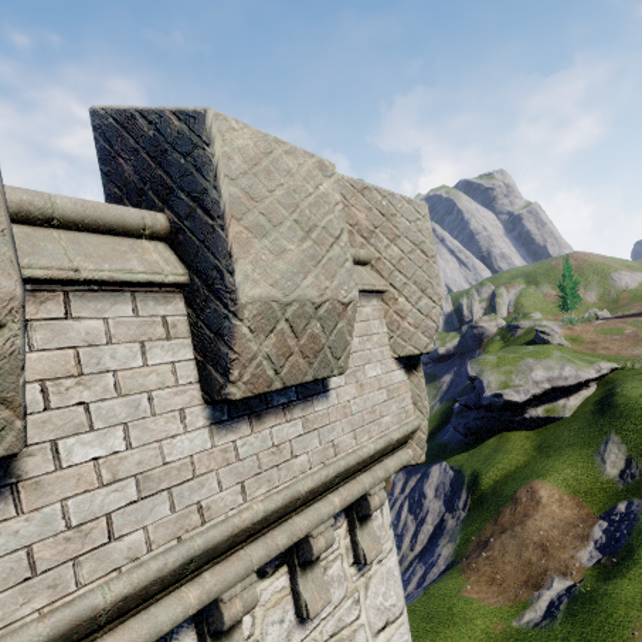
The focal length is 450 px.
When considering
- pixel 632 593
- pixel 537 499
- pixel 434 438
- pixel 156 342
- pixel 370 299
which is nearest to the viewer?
pixel 156 342

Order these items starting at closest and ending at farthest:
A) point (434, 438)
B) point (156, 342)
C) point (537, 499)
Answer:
point (156, 342), point (537, 499), point (434, 438)

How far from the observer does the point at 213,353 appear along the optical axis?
3.00 meters

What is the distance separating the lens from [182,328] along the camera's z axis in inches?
121

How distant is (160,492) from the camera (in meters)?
2.73

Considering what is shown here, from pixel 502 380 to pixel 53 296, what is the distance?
4285 centimetres

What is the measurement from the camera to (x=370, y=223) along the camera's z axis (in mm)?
5371

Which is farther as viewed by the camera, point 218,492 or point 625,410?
point 625,410

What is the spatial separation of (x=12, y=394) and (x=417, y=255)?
172 inches

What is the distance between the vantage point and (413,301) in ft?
17.5

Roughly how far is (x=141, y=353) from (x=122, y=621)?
1514 millimetres

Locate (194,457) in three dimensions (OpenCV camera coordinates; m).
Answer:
(-0.80, 0.89, 2.95)

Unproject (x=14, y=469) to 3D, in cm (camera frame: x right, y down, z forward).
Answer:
(-141, 70, 221)

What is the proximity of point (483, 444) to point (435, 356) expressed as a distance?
106 ft

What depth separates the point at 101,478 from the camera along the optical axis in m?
2.49

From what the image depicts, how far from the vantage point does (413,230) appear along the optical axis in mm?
5433

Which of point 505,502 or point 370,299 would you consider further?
point 505,502

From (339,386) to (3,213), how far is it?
9.78 ft

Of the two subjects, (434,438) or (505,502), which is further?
(434,438)

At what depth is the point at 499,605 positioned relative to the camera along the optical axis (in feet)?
77.5

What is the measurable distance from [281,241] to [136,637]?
2.53m

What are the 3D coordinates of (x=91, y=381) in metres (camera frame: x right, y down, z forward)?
(-1.22, 0.34, 2.56)

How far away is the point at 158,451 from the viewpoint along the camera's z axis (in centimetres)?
277
